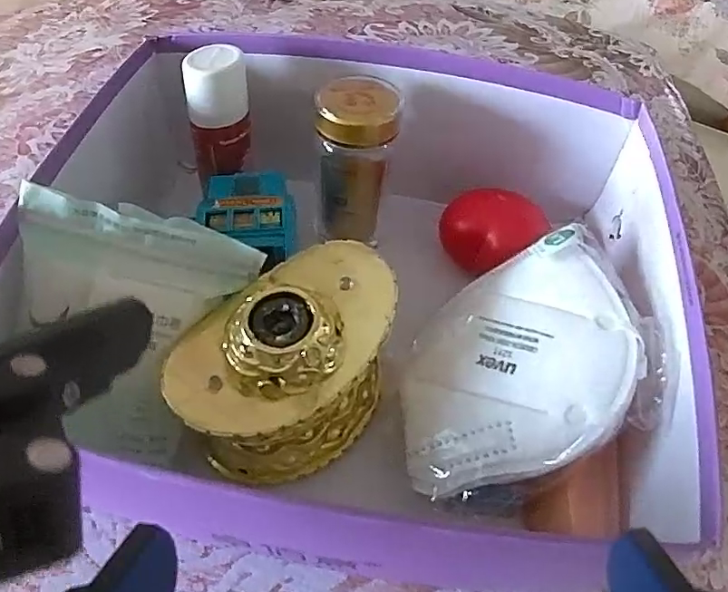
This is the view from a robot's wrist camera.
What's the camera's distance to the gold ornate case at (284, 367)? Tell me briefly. About 212 millimeters.
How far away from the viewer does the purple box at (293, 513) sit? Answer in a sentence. That's 151 millimeters.
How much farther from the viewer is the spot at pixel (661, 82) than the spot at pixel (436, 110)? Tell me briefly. Estimated 213 millimeters.
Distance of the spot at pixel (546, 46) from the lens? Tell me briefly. 537 millimeters or so.
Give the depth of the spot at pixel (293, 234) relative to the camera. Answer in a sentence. That's 296 millimeters.
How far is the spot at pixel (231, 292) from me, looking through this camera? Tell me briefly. Roughly 242 millimeters from the viewpoint.
